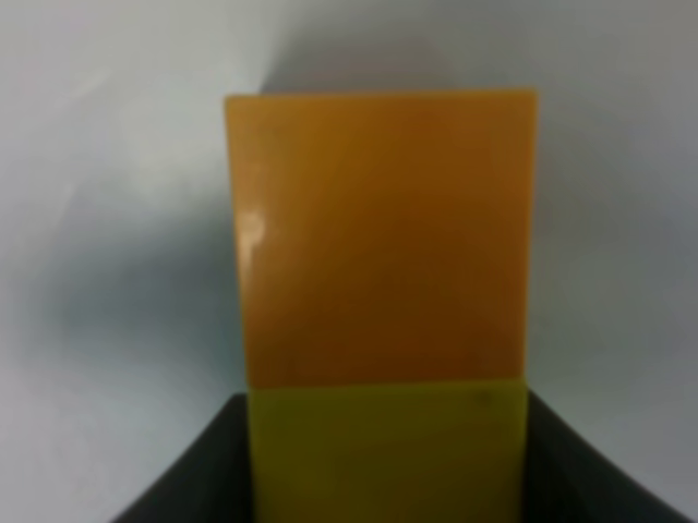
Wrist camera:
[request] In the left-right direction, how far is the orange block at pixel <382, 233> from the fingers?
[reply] 0.2 cm right
